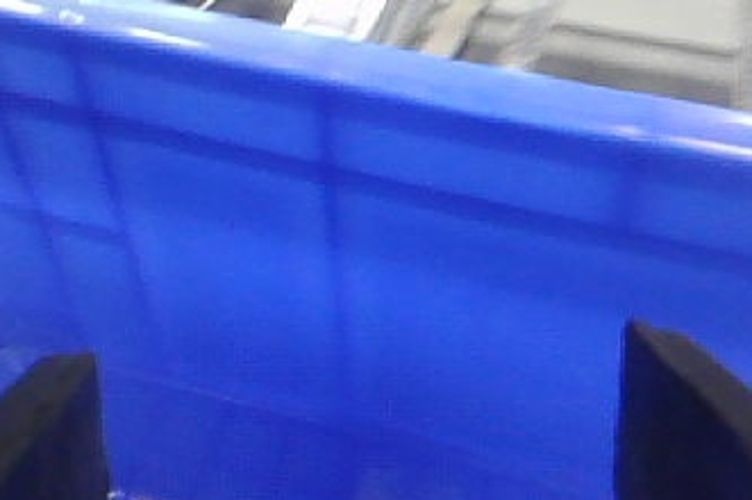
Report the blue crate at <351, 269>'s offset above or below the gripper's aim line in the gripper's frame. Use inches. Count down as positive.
2.5
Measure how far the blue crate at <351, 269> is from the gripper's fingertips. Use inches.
6.6
